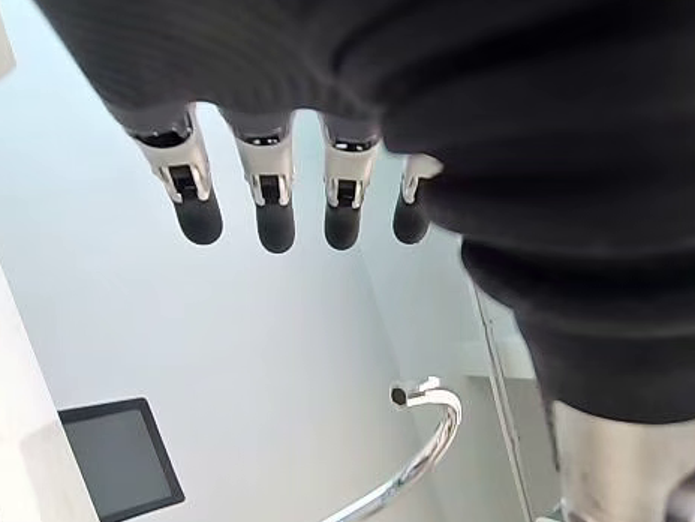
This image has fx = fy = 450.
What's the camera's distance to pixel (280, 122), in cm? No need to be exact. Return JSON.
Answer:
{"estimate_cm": 13}
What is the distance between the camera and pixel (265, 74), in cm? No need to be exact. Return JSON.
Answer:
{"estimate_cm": 7}
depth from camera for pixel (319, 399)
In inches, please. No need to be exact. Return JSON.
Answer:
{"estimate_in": 75}
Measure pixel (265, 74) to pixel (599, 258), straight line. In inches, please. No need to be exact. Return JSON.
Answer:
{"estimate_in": 2}
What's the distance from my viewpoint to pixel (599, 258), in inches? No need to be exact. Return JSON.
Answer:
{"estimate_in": 2}
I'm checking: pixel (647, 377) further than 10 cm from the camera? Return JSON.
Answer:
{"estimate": false}
